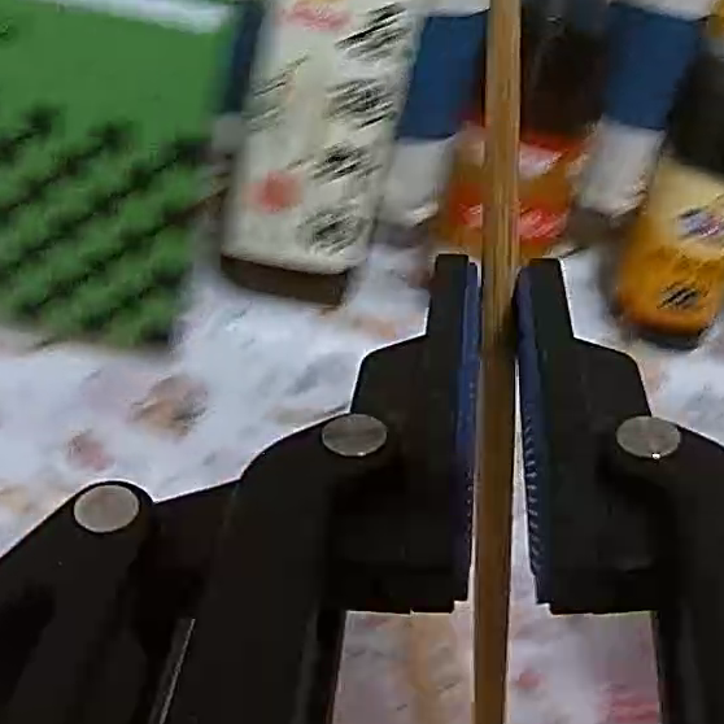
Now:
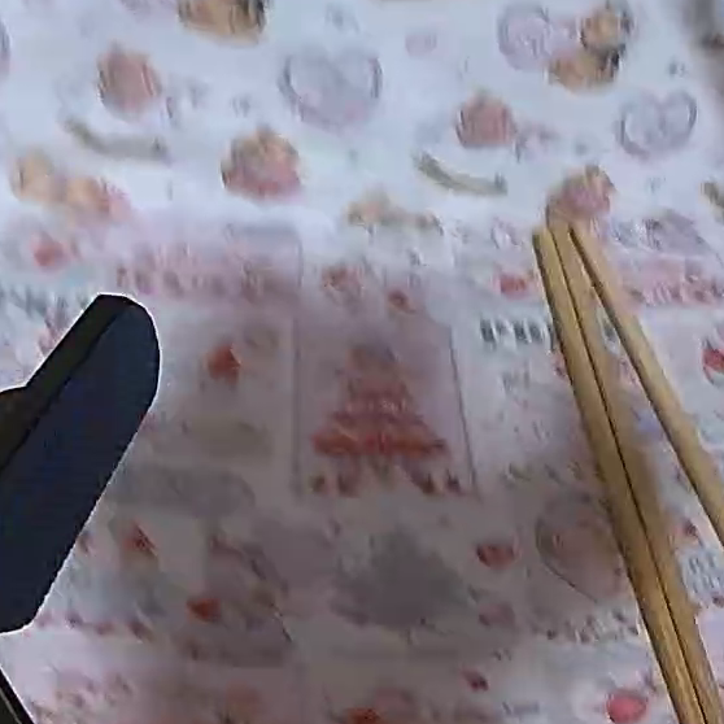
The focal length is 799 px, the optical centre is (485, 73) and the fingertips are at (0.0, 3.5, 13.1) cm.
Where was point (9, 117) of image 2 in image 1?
out of view
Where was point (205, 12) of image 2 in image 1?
[150, 417]
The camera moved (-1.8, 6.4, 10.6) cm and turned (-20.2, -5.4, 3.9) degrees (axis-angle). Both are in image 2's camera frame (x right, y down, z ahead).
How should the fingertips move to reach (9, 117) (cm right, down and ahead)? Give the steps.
In image 1: out of view, so can't triangulate
Depth by eye: about 24.9 cm
Right of the camera: about -17.0 cm
Down from the camera: about 1.6 cm
From the fingertips = (right, down, depth) - fingertips = (-17.0, 1.6, 24.9) - (0.0, 3.5, 13.1) = (-17.0, -1.9, 11.8) cm
Between the fingers? no
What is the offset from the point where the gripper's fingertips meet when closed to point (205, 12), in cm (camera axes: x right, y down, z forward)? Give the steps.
In image 1: (150, 417)
Lens distortion: too large to triangulate
Depth by eye: about 25.1 cm
Right of the camera: about -9.2 cm
Down from the camera: about -2.0 cm
From the fingertips = (right, down, depth) - fingertips = (-9.2, -2.0, 25.1) - (0.0, 3.5, 13.1) = (-9.2, -5.5, 12.0) cm
Between the fingers? no
